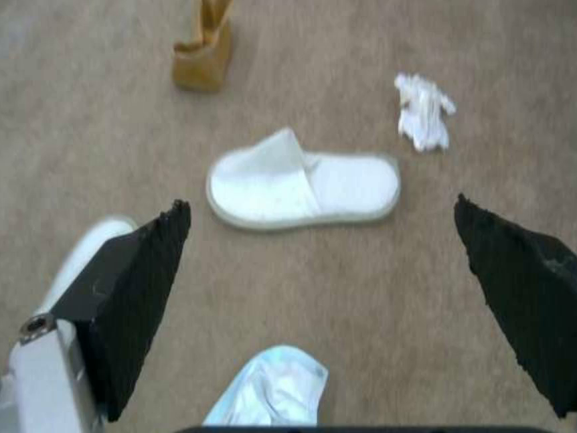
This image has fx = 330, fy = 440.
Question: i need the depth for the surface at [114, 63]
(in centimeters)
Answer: 66cm from the camera.

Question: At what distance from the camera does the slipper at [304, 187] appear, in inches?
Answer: It's about 18in away.

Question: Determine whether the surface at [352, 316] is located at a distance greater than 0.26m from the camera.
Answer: yes

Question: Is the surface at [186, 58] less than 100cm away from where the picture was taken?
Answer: yes

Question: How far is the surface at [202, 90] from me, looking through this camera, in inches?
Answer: I'd say 23in.

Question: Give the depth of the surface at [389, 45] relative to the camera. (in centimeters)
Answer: The surface at [389, 45] sits about 61cm away.

